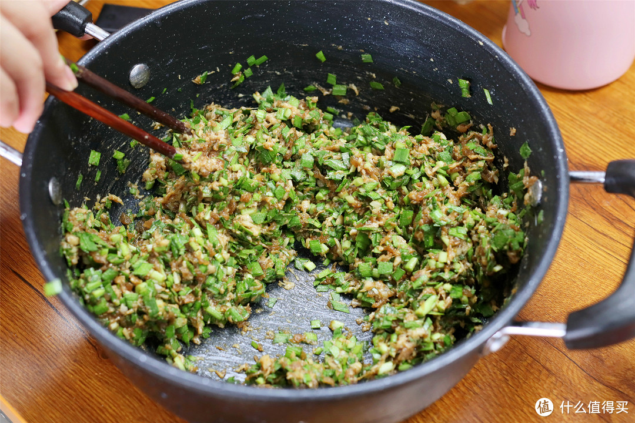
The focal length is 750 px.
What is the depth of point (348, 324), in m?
0.439
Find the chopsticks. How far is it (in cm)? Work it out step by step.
Position in the image: (113, 117)
Edge pixels: (47, 81), (180, 160)
Span in the image = √((180 - 47)² + (160 - 81)²) = 155 px
True span ≈ 8.0 cm
Distance = focal length × true span / span in the image = 750 × 8.0 / 155 = 38.7 cm
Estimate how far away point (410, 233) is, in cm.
44.2
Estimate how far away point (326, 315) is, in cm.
44.4
